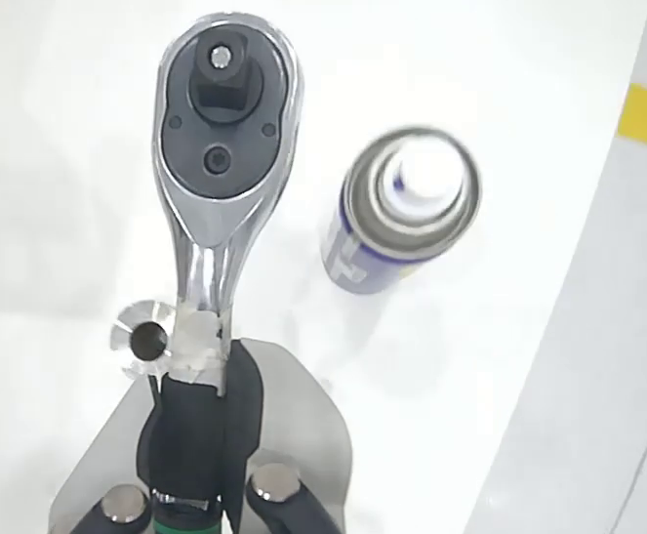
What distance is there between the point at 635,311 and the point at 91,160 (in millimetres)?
930

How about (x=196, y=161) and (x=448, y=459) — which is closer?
(x=196, y=161)

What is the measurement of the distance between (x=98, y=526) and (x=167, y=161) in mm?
77

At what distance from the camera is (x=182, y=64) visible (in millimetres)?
106

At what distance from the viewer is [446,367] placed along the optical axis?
0.260m

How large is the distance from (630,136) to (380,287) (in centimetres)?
90.0

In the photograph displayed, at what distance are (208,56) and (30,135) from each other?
0.733 feet

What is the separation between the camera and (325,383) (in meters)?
0.254

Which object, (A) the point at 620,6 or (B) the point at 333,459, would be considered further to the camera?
(A) the point at 620,6

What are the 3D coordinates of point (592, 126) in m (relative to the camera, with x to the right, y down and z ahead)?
(0.135, -0.070, 0.280)

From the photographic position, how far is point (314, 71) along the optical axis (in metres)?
0.275

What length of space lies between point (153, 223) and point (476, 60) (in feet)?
0.629

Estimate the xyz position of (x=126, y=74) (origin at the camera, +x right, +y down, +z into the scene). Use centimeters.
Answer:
(-11.3, -11.1, 27.1)

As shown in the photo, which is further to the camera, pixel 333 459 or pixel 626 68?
pixel 626 68

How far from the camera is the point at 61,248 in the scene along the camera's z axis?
256 millimetres

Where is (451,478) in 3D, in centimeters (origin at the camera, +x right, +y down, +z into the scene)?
(6.8, 11.2, 25.2)

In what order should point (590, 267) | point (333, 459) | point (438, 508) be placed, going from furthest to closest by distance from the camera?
1. point (590, 267)
2. point (438, 508)
3. point (333, 459)

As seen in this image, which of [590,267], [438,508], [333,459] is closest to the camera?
[333,459]

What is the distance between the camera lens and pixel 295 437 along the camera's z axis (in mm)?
94

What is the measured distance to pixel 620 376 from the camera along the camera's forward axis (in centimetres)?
88.0

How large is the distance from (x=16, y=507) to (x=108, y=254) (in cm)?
16.3

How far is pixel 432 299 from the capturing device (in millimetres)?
264

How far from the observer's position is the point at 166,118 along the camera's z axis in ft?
0.348
